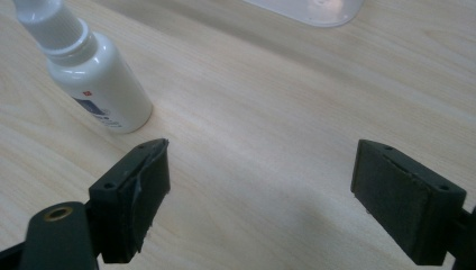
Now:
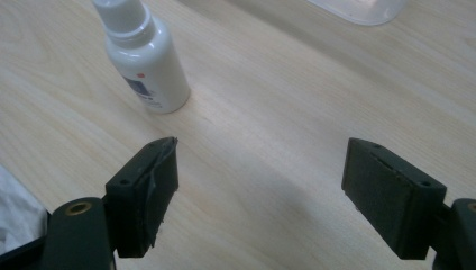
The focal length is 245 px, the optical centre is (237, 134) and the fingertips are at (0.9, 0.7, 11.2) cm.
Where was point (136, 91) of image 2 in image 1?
[91, 112]
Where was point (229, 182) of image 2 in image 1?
[197, 198]
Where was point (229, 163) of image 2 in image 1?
[196, 178]
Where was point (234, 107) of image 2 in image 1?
[198, 120]
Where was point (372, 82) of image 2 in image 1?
[338, 81]
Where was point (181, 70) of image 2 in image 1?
[137, 86]
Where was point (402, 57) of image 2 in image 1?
[366, 54]
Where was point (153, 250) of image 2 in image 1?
out of view
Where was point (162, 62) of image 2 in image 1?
[110, 78]
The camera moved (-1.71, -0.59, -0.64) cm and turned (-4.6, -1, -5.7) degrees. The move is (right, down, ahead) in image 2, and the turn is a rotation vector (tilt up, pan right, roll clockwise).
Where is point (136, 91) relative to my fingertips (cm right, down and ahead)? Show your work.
In image 1: (91, 112)
Lens distortion: small
Corrected for the turn = (91, 112) rotated by (4.6, 1, 5.7) degrees = (99, 78)
Parallax in x = 99 - 136 = -37 px
Pixels from centre = 99 - 237 = -138 px
Depth = (focal length * move right - pixels from centre * move ahead) / parallax = (245 * (-1.71) - (-138) * (-0.64)) / (-37) = (-418.95 - 88.32) / (-37) = -507.27 / (-37) = 13.7 cm
Right of the camera = (x - centre x) * depth / focal length = (136 - 237) * 13.7 / 245 = -5.6 cm
Down from the camera = (y - centre y) * depth / focal length = (91 - 134) * 13.7 / 245 = -2.4 cm
From the fingertips = (right, down, depth) - fingertips = (-5.6, -2.4, 13.7) - (0.9, 0.7, 11.2) = (-6.5, -3.1, 2.5) cm
Between the fingers? no
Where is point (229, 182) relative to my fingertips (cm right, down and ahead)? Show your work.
In image 1: (197, 198)
Lens distortion: small
Corrected for the turn = (197, 198) rotated by (4.6, 1, 5.7) degrees = (197, 173)
Parallax in x = 197 - 229 = -32 px
Pixels from centre = 197 - 237 = -40 px
Depth = (focal length * move right - pixels from centre * move ahead) / parallax = (245 * (-1.71) - (-40) * (-0.64)) / (-32) = (-418.95 - 25.6) / (-32) = -444.55 / (-32) = 13.9 cm
Right of the camera = (x - centre x) * depth / focal length = (229 - 237) * 13.9 / 245 = -0.5 cm
Down from the camera = (y - centre y) * depth / focal length = (182 - 134) * 13.9 / 245 = 2.7 cm
From the fingertips = (right, down, depth) - fingertips = (-0.5, 2.7, 13.9) - (0.9, 0.7, 11.2) = (-1.4, 2.0, 2.7) cm
Between the fingers? no
